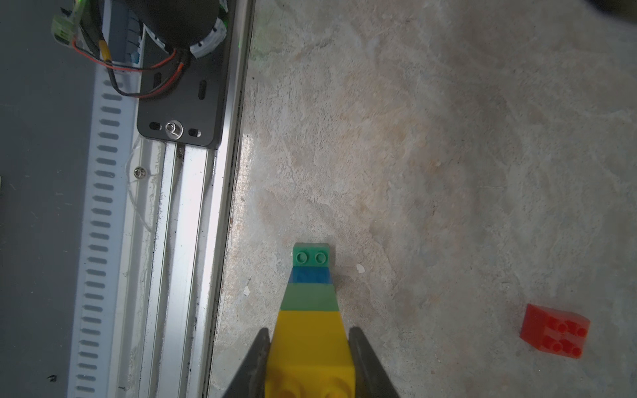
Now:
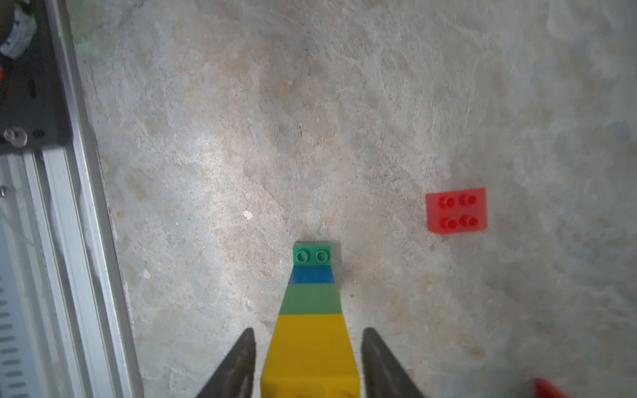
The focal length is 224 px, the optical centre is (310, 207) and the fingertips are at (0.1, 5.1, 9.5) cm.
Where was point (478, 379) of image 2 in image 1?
out of view
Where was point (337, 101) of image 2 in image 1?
[475, 195]
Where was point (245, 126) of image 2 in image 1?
[384, 188]
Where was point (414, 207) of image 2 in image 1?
[514, 312]
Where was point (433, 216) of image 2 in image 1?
[530, 326]
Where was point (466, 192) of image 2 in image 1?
[570, 316]
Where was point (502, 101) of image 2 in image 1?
[621, 246]
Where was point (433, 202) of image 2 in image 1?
[534, 314]
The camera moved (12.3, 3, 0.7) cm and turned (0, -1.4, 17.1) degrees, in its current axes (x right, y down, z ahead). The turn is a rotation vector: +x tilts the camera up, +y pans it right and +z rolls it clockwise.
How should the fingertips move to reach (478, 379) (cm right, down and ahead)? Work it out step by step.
Same point in image 1: out of view, so can't triangulate
Depth ≈ 20.7 cm
Right of the camera ≈ 15.6 cm
Down from the camera ≈ 14.8 cm
Offset = (right, down, depth) − fingertips = (15.6, 14.8, 20.7) − (0.1, 5.1, 9.5) = (15.5, 9.7, 11.2) cm
Between the fingers? no
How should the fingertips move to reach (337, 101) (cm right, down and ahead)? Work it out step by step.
Same point in image 1: (475, 195)
Lens distortion: small
With the camera's turn undone = (475, 195) rotated by (0, 1.4, -17.1) degrees = (472, 145)
Shift in x = 472 − 337 = 135 px
Pixels from centre = 472 − 310 = 162 px
Depth = (focal length × move right − pixels from centre × move ahead) / shift = (224 × 12.3 − 162 × 0.7) / 135 = (2755.2 − 113.4) / 135 = 2641.8 / 135 = 19.6 cm
Right of the camera ≈ 2.4 cm
Down from the camera ≈ -8.7 cm
Offset = (right, down, depth) − fingertips = (2.4, -8.7, 19.6) − (0.1, 5.1, 9.5) = (2.3, -13.8, 10.1) cm
Between the fingers? no
